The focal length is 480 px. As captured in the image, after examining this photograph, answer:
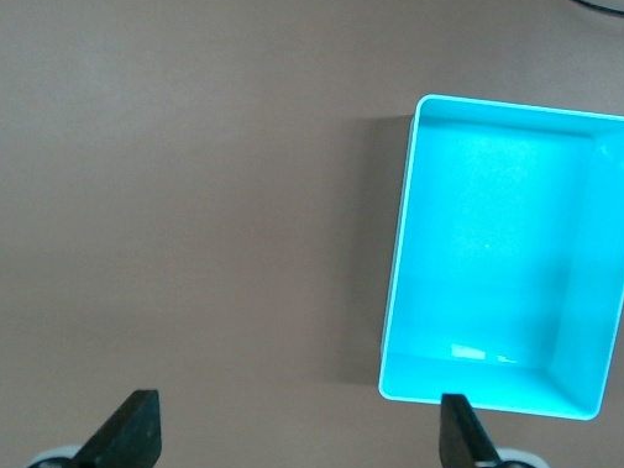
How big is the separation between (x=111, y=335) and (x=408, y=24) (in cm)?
52.8

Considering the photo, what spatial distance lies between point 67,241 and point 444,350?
0.49 metres

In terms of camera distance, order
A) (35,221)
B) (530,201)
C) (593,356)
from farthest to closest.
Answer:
(35,221) → (530,201) → (593,356)

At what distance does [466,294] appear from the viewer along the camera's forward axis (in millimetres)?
585

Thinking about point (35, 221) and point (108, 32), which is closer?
point (108, 32)

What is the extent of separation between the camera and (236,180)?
581 millimetres

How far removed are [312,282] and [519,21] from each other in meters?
0.39

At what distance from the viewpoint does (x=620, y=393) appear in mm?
593

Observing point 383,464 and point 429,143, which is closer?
point 429,143

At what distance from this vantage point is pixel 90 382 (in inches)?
25.15

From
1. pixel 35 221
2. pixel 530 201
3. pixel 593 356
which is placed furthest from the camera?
pixel 35 221

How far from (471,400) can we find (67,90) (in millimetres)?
585

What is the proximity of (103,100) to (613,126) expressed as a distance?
22.24 inches

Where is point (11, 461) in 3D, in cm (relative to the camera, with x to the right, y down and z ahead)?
(-40.6, 30.8, 66.6)

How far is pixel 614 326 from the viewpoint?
47.5 centimetres

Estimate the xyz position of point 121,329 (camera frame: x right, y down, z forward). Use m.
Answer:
(-0.243, 0.122, 0.623)

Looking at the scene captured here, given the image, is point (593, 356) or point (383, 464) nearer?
point (593, 356)

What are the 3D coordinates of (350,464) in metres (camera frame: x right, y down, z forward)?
(0.051, 0.308, 0.635)

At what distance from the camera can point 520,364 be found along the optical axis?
595 mm

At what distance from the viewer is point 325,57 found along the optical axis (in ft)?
1.80

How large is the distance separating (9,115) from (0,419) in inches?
15.74

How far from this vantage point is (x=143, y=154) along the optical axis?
0.58 m

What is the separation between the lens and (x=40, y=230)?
1.995 ft
